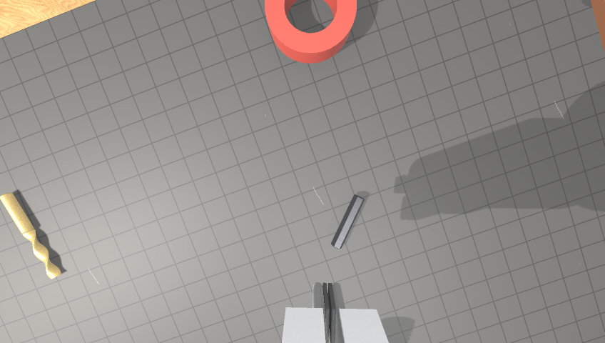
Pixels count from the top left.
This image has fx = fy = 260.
Does the gap between the lens and point x=114, y=287 exceed 10 in? Write 1 for yes and 0 for no.
Answer:
0
Depth of point x=409, y=151 from the viewer? Roughly is fine.
Answer:
7 in
How far does point x=506, y=11 lie from the point of view of this shot? Roughly is fine.
Answer:
7 in
